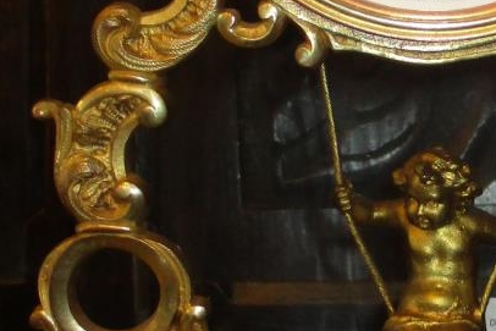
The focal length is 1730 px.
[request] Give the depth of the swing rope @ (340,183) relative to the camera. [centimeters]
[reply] 41.5 centimetres
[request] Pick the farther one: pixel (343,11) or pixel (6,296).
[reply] Pixel (6,296)
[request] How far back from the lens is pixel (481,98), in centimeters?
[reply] 46.1 centimetres
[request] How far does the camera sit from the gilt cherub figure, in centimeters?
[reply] 40.5 centimetres
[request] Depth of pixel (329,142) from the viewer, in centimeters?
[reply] 47.4 centimetres
